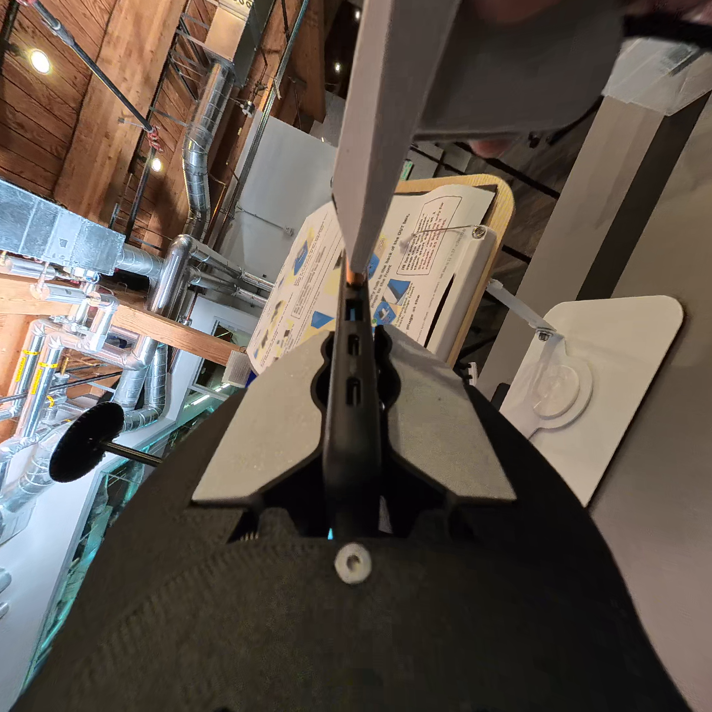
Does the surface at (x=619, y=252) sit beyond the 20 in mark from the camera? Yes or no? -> No.
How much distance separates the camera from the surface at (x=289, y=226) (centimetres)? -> That's 435.8 cm.
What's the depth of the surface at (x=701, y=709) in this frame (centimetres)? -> About 16.6 cm.
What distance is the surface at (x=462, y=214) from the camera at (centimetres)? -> 28.4 cm or so.
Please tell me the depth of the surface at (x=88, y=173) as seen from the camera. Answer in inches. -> 94.2 in, roughly.
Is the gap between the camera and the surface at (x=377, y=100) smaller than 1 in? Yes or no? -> No.
